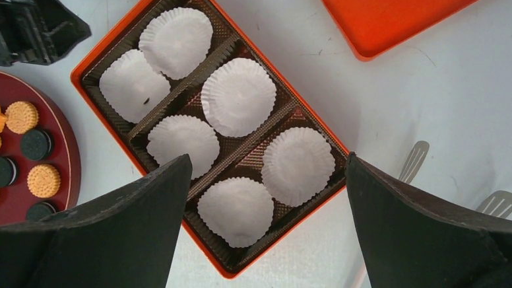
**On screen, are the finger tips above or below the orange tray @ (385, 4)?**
The finger tips appear below the orange tray @ (385, 4) in the image.

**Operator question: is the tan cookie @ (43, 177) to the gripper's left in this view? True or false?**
True

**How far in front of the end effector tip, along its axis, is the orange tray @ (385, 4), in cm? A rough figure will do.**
26 cm ahead.

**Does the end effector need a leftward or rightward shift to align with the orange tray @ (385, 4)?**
Going by the photo, right.

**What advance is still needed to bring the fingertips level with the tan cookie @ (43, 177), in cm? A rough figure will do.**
12 cm.

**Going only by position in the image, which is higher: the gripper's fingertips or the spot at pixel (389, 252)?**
In the image, the gripper's fingertips appear higher than the spot at pixel (389, 252).

